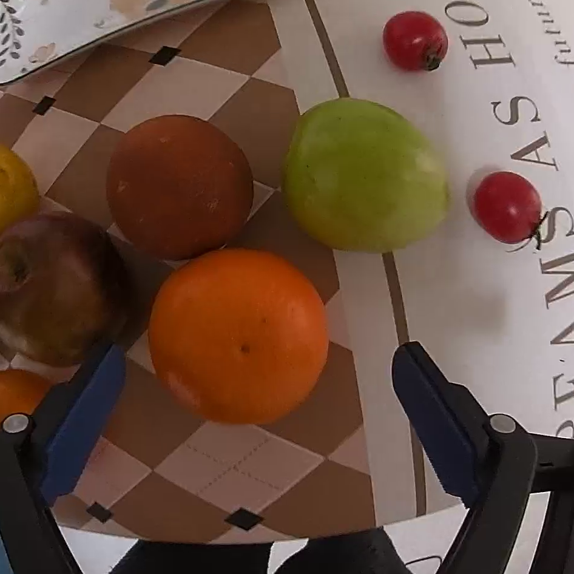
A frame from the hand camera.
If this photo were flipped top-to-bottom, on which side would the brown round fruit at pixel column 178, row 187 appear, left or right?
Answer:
left
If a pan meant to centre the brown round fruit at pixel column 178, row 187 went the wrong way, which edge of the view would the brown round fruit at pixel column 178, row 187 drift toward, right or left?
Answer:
left
